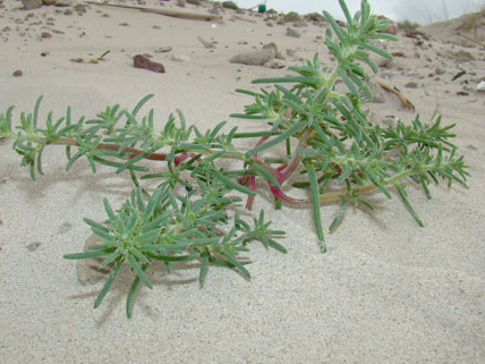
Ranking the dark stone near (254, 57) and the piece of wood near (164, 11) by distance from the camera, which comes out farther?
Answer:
piece of wood
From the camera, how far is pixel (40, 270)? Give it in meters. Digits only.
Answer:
0.593
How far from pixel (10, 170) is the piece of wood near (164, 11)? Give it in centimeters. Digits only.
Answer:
125.5
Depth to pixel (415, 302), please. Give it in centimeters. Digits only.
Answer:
55.9
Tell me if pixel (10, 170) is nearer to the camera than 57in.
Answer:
Yes.
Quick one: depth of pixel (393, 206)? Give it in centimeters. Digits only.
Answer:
68.2
